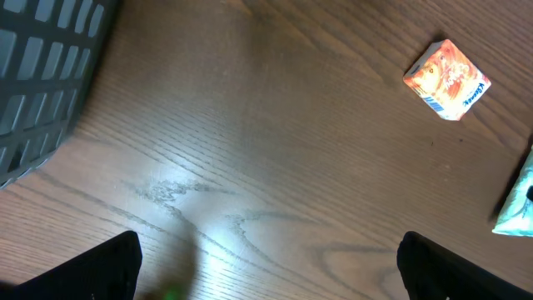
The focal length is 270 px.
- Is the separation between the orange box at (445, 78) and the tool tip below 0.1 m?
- no
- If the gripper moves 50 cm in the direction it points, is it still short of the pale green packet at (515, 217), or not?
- no
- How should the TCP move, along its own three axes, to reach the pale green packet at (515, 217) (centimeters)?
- right 33.3 cm, down 16.9 cm, forward 21.5 cm
